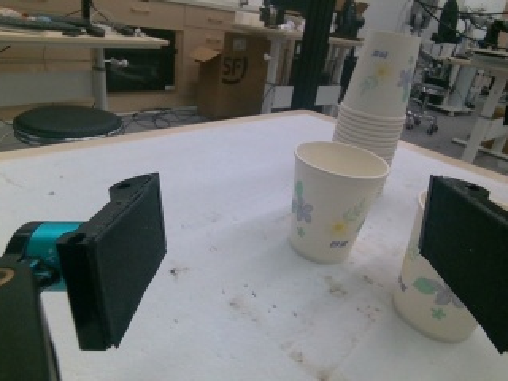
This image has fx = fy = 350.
Can I get the width of the cup at (346, 181)? Answer: 5.9 cm
Length of the cup at (346, 181) (longest side)? Answer: 9.8 cm
I'd like the distance from the camera to the cup at (346, 181). Answer: 23.3 cm
